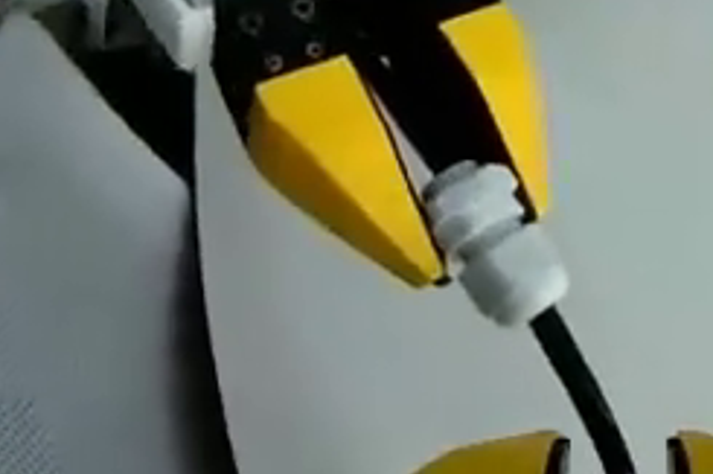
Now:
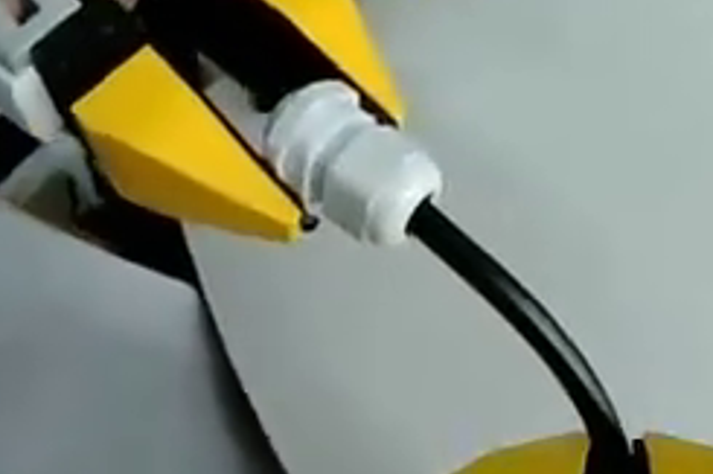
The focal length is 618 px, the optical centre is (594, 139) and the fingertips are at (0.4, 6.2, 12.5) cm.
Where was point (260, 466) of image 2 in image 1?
[192, 391]
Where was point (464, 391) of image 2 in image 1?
[424, 389]
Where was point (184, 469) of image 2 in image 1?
[117, 360]
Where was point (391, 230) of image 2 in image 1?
[519, 321]
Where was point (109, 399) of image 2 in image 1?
[71, 265]
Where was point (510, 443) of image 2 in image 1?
[476, 441]
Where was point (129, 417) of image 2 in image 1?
[85, 290]
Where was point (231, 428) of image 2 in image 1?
[175, 339]
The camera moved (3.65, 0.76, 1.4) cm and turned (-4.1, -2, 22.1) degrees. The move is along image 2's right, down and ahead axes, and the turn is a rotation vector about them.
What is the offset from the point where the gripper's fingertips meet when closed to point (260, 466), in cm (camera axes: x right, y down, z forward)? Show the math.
Same point in image 1: (192, 391)
Lens distortion: too large to triangulate
Estimated depth ≈ 25.2 cm
Right of the camera ≈ -17.3 cm
Down from the camera ≈ 16.9 cm
From the fingertips = (right, down, depth) - fingertips = (-17.3, 16.9, 25.2) - (0.4, 6.2, 12.5) = (-17.7, 10.7, 12.7) cm
Between the fingers? no
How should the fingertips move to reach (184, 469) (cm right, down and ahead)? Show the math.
Same point in image 1: (117, 360)
Lens distortion: too large to triangulate
Estimated depth ≈ 22.0 cm
Right of the camera ≈ -20.0 cm
Down from the camera ≈ 16.2 cm
From the fingertips = (right, down, depth) - fingertips = (-20.0, 16.2, 22.0) - (0.4, 6.2, 12.5) = (-20.4, 10.0, 9.5) cm
Between the fingers? no
